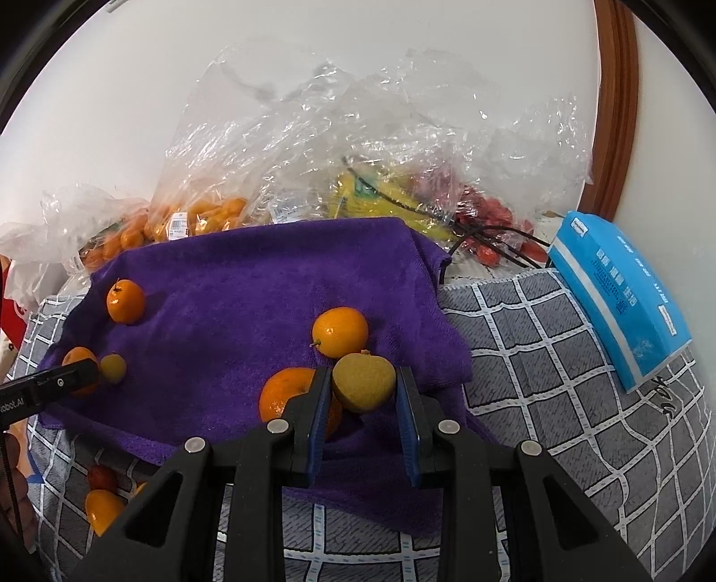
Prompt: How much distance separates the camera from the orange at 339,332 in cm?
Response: 15.9cm

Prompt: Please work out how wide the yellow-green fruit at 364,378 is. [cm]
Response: 2.6cm

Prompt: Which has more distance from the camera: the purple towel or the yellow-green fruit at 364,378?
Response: the purple towel

